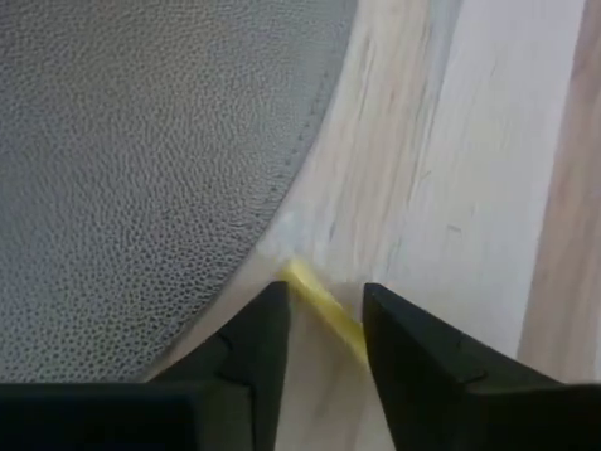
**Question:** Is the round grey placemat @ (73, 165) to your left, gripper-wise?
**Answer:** Yes.

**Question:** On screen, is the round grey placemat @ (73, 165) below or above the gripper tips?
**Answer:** Above.

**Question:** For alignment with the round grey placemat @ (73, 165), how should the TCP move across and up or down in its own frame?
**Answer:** Left by 6.6 centimeters, up by 3.4 centimeters.

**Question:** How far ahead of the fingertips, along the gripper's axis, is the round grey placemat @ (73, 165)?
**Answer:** Around 0.9 centimeters.

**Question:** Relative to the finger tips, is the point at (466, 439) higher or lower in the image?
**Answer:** Lower.

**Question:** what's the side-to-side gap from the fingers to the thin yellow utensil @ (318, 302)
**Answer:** Left by 0.2 centimeters.

